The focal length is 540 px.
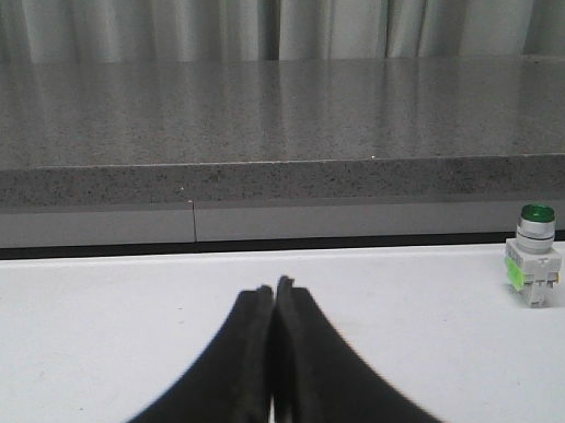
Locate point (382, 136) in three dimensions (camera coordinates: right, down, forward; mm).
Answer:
(106, -80, 572)

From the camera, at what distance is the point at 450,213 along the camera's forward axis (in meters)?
0.538

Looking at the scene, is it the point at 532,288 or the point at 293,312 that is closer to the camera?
the point at 293,312

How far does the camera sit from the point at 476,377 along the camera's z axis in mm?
377

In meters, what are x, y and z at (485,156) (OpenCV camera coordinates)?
(0.189, -0.051, 0.508)

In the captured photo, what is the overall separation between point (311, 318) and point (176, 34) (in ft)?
3.439

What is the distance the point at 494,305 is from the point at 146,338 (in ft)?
0.924

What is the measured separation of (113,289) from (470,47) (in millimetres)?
935

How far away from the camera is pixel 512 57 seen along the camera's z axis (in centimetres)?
105.0

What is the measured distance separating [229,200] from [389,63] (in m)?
0.615

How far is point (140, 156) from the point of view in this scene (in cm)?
51.1

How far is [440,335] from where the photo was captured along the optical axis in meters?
0.419

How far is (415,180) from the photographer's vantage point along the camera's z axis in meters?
0.511

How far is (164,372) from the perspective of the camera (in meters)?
0.380

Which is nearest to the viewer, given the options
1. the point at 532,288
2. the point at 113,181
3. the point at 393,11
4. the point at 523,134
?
the point at 532,288

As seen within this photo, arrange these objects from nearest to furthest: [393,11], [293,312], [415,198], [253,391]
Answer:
[253,391], [293,312], [415,198], [393,11]

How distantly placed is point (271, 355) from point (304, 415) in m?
0.029

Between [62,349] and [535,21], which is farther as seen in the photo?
[535,21]

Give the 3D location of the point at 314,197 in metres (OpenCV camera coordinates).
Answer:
(0.031, -0.014, 0.514)

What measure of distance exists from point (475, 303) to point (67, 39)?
92.1cm

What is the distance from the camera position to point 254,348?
8.6cm

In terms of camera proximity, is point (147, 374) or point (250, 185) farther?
point (250, 185)

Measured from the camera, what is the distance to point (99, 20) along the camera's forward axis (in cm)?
101.7
